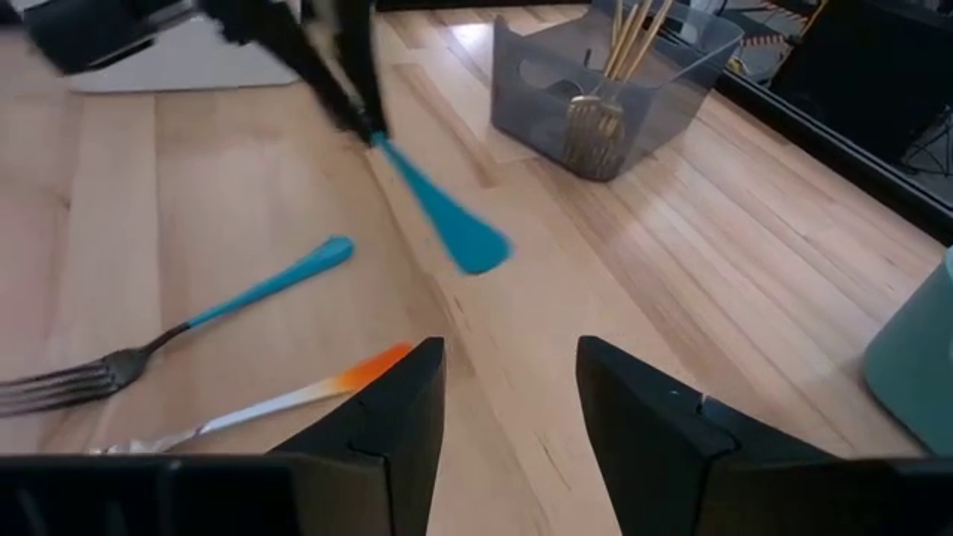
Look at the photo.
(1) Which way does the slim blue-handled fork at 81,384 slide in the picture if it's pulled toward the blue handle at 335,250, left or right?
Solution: right
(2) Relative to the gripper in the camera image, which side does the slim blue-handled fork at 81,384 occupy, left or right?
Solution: left
